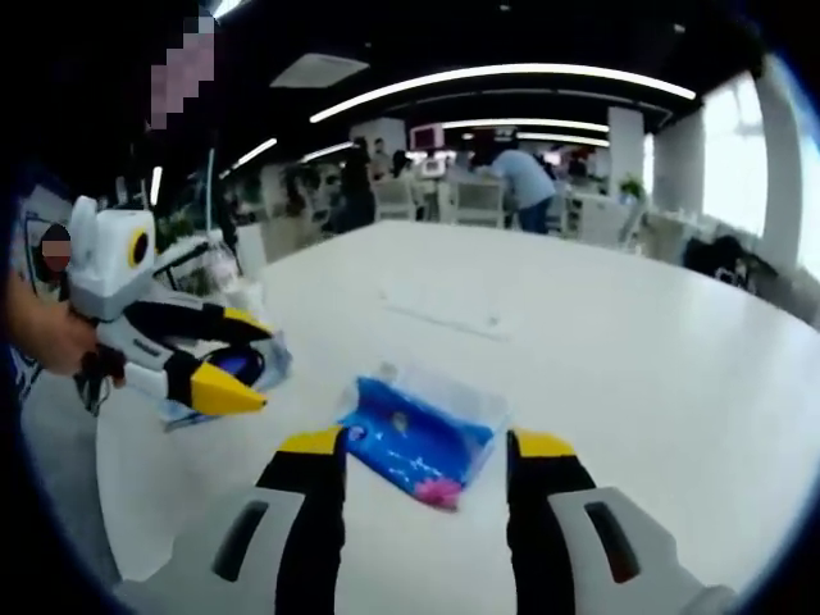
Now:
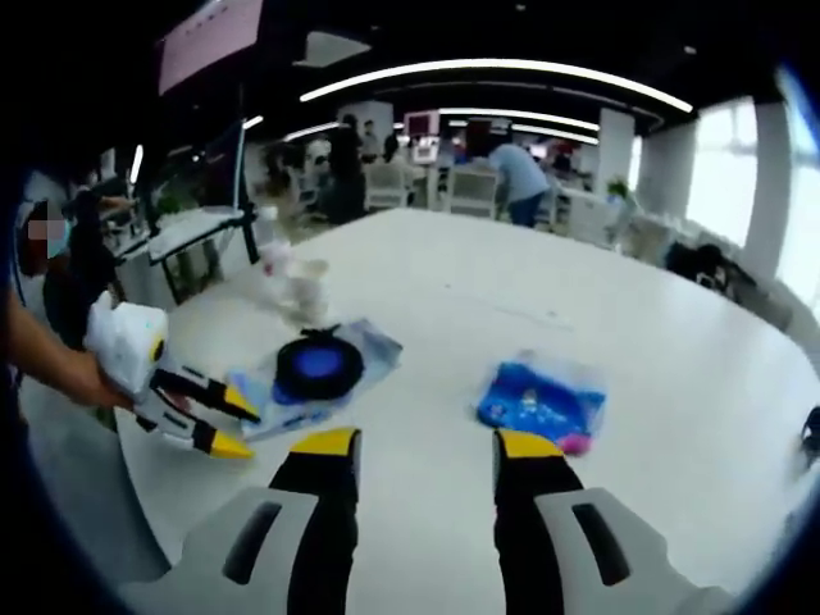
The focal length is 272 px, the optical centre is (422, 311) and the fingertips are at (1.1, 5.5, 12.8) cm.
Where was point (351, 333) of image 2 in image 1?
[265, 344]
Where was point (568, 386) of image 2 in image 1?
[445, 414]
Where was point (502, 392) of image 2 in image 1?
[368, 412]
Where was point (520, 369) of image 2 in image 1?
[380, 387]
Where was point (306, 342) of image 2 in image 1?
[226, 351]
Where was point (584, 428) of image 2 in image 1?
[462, 472]
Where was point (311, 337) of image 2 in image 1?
[233, 347]
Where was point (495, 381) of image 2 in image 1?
[357, 398]
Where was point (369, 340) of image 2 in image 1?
[274, 350]
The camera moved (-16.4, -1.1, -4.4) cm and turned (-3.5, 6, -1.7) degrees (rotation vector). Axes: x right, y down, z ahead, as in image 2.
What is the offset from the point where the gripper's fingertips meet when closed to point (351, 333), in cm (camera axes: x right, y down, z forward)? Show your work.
In image 1: (265, 344)
Lens distortion: too large to triangulate
Depth by eye ≈ 36.2 cm
Right of the camera ≈ -9.7 cm
Down from the camera ≈ 3.0 cm
Offset = (right, down, depth) − fingertips = (-9.7, 3.0, 36.2) − (1.1, 5.5, 12.8) = (-10.8, -2.5, 23.4) cm
Between the fingers? no
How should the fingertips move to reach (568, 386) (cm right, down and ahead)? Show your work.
In image 1: (445, 414)
Lens distortion: too large to triangulate
Depth by eye ≈ 25.7 cm
Right of the camera ≈ 15.8 cm
Down from the camera ≈ 8.1 cm
Offset = (right, down, depth) − fingertips = (15.8, 8.1, 25.7) − (1.1, 5.5, 12.8) = (14.7, 2.6, 12.9) cm
Between the fingers? no
